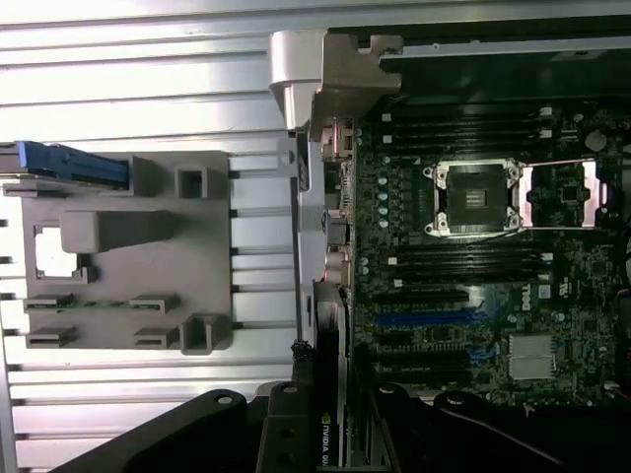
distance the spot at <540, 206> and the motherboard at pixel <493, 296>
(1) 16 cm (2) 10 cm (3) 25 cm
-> 2
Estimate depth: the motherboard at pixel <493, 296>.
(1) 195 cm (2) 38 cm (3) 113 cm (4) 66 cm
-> 2
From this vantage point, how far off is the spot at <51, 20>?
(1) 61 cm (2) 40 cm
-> 2
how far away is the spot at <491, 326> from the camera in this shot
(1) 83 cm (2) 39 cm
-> 2
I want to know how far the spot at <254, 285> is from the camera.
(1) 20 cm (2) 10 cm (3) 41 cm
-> 3
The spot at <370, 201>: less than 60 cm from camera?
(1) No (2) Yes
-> 2
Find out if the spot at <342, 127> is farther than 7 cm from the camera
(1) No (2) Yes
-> 2
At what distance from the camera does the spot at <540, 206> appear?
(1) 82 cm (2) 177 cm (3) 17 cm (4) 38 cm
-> 4
